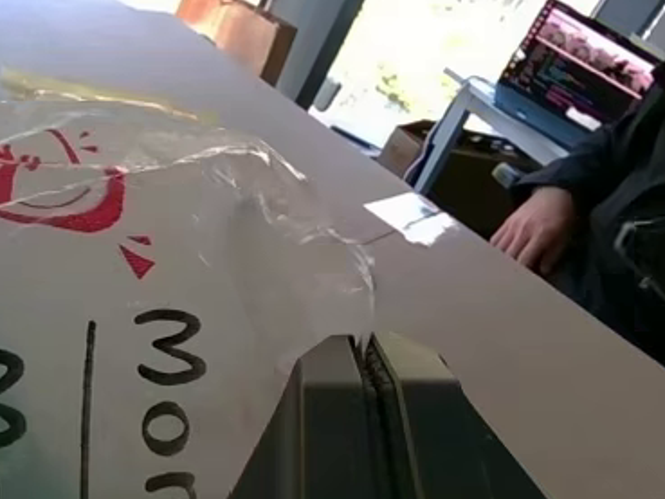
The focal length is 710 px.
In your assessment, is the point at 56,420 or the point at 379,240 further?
the point at 379,240

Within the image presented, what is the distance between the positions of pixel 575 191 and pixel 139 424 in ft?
3.006

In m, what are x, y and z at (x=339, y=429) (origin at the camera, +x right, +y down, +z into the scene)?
(0.001, 0.018, 0.070)

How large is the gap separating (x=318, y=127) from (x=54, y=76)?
0.966 ft

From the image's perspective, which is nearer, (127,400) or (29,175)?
(127,400)

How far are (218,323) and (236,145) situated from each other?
0.058m

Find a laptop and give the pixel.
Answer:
(584, 60)

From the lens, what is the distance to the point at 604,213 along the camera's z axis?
89.0cm

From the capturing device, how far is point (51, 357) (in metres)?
0.090

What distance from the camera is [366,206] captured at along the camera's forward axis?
59.7 centimetres

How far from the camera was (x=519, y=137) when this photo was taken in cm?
139.3

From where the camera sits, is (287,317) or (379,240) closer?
(287,317)

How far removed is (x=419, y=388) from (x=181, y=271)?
5.1 cm

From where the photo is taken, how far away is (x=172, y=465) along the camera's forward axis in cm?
8.7

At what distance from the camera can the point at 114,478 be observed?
0.084m

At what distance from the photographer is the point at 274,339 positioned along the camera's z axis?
10.8 cm

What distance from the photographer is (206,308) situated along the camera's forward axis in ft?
0.350

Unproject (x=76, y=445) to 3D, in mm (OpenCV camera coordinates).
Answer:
(-32, 24, 84)
